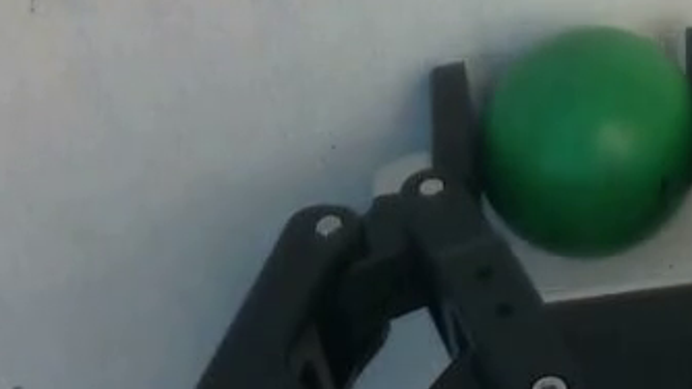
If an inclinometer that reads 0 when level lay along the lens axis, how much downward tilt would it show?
around 60°
